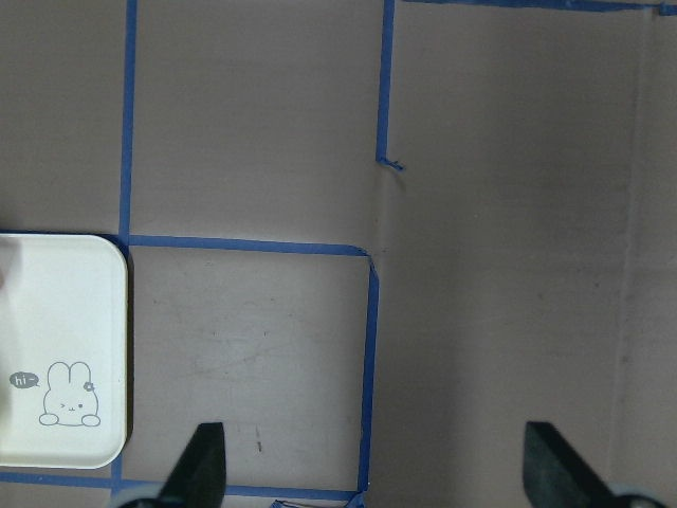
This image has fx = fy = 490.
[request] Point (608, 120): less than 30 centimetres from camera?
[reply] no
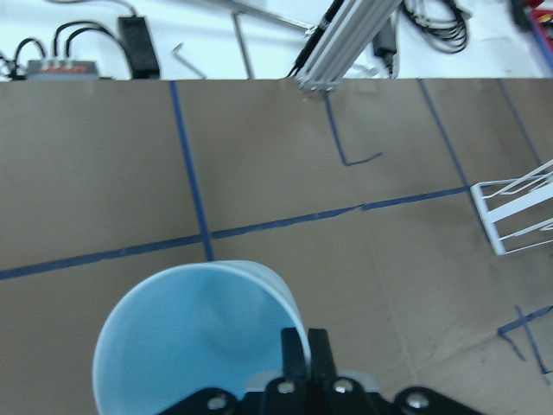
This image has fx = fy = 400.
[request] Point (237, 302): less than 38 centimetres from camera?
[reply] yes
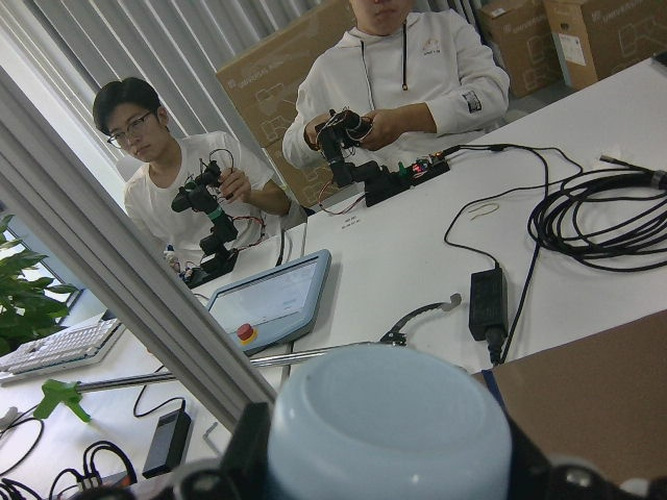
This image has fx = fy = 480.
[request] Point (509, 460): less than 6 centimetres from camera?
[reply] no
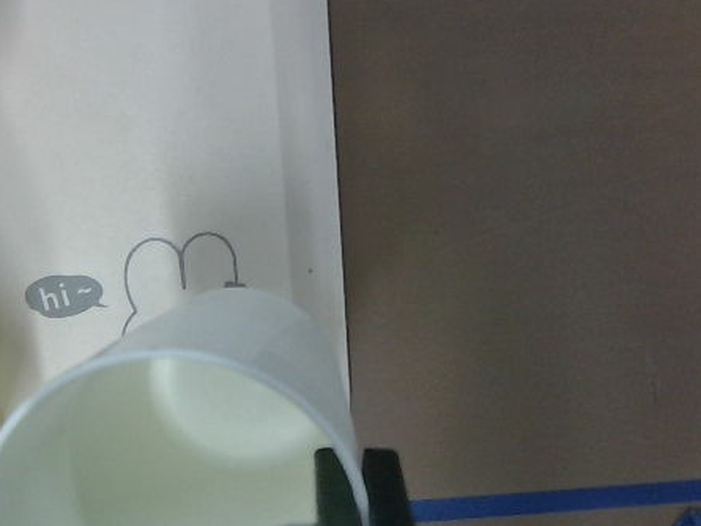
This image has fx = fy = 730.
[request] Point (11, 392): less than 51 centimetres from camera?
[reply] yes
